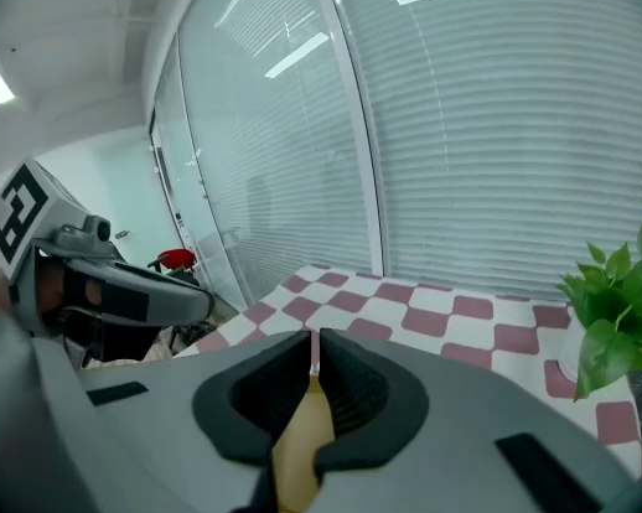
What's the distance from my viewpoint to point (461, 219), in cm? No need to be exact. Estimated at 34 centimetres.
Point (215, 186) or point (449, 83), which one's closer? It's point (449, 83).
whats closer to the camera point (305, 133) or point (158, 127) Point (305, 133) is in front.
